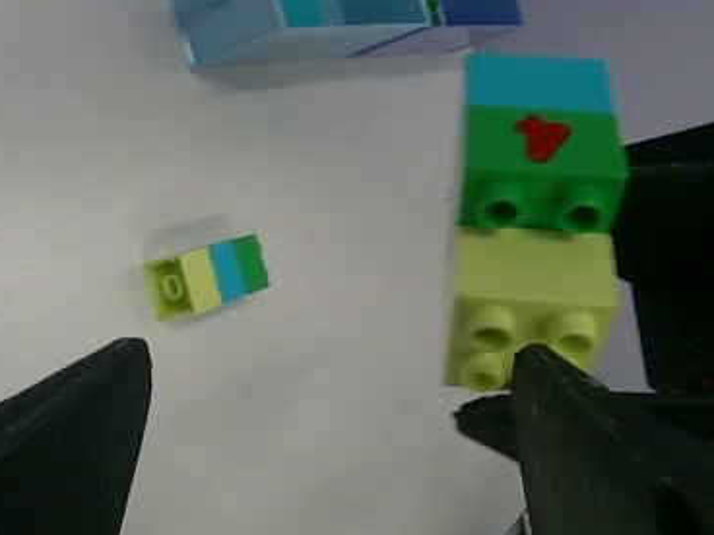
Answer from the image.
The distance from the camera to the spot at [84, 332] is 36.4cm.
The camera is separated from the spot at [389, 396] by 55.0cm.
Of the two, the spot at [16, 318] and the spot at [299, 278], the farther is the spot at [299, 278].
The distance between the lens and the spot at [253, 388] is 44.6cm.
From the viewpoint of this photo, the spot at [99, 311] is 37.2cm away.
